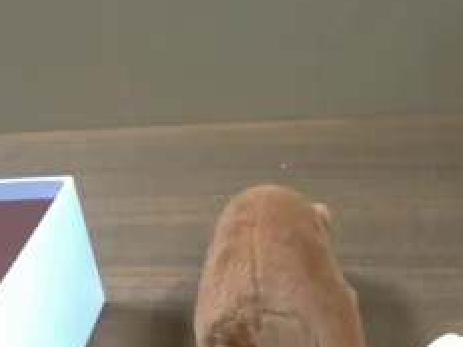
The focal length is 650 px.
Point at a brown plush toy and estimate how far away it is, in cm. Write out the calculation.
Location: (275, 317)
Endpoints: (199, 301), (346, 281)
Span in the image = sqrt((346 - 199)**2 + (301 - 281)**2) = 148 px
Real span ~ 7.2 cm
Depth = focal length * real span / span in the image = 650 * 7.2 / 148 = 31.6 cm
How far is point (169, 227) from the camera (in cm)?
48.3
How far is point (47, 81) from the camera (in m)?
0.646
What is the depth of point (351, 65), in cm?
61.2
